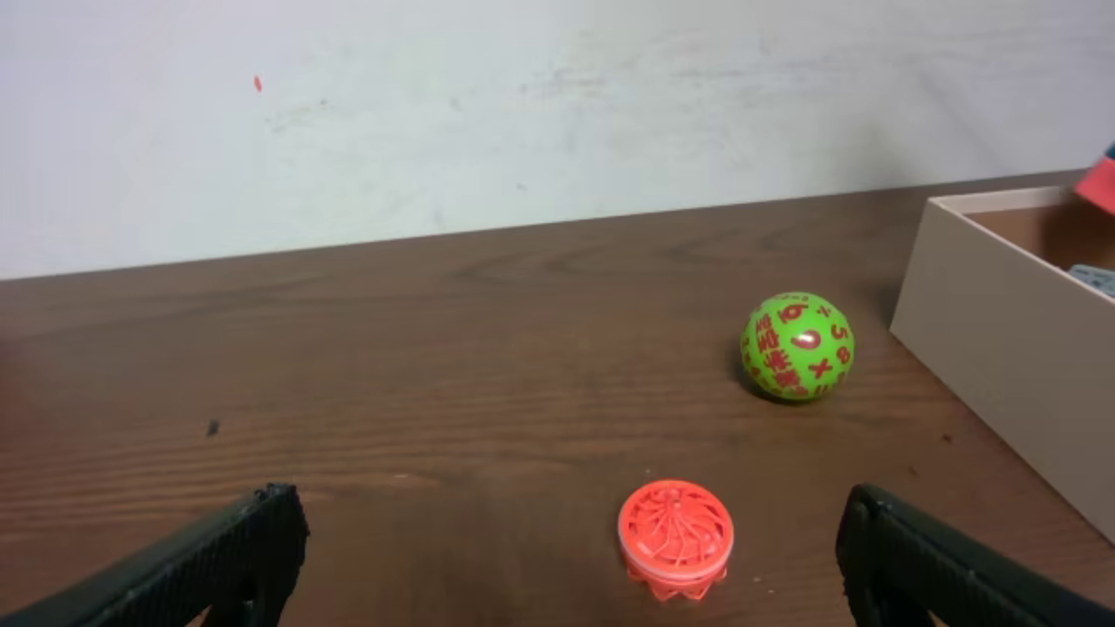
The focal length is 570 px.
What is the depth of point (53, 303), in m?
0.532
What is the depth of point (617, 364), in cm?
40.1
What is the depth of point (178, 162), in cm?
53.0
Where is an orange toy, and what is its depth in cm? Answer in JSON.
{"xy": [675, 521], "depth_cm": 26.0}
